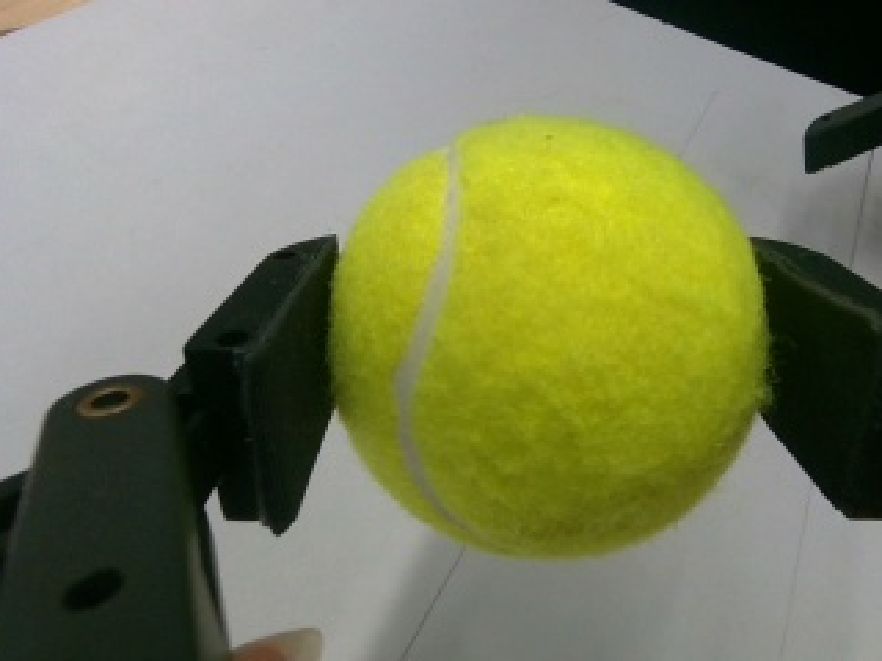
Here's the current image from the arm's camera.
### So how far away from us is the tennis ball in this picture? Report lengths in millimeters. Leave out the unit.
71

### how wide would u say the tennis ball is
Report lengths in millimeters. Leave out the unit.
62

